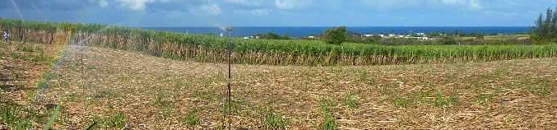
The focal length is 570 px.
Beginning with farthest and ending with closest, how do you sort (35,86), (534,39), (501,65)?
1. (534,39)
2. (501,65)
3. (35,86)

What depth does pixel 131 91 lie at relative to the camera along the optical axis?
9.00m

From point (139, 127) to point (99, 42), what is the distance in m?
17.3

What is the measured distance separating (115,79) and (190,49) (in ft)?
38.9

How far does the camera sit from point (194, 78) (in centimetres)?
1149

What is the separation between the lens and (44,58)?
46.4 ft

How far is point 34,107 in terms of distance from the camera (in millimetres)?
7042

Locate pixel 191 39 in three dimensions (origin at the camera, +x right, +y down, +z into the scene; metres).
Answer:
(-3.54, -1.05, 23.02)

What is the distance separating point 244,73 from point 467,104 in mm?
6036

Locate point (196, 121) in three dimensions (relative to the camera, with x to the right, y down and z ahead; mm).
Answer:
(-937, 642, 6467)

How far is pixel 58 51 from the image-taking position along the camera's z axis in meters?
17.6

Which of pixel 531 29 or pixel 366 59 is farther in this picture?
pixel 531 29

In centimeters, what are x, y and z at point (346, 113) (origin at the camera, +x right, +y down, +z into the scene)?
(82, 58, 703)

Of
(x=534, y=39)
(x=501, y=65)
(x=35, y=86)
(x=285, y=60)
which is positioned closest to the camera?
(x=35, y=86)

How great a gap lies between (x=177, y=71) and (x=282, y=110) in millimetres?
7409

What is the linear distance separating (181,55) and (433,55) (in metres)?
10.3

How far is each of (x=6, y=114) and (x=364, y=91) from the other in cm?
499

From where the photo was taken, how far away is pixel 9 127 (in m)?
5.42

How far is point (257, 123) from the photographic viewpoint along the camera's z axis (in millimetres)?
6480

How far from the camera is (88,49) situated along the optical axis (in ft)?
64.4

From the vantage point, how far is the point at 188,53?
2271 centimetres

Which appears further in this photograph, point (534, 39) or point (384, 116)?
point (534, 39)

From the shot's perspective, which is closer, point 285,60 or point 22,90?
point 22,90
